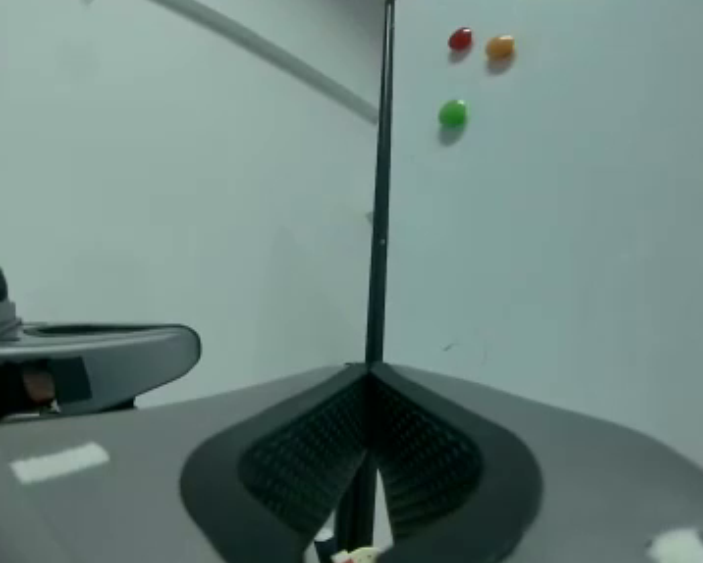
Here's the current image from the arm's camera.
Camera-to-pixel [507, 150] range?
The range from the camera to pixel [507, 150] is 192 mm.

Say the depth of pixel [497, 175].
The camera's distance to pixel [497, 175] comes out to 197 mm.

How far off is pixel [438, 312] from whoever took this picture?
Along the camera's viewing axis, pixel [438, 312] is 225 mm out.

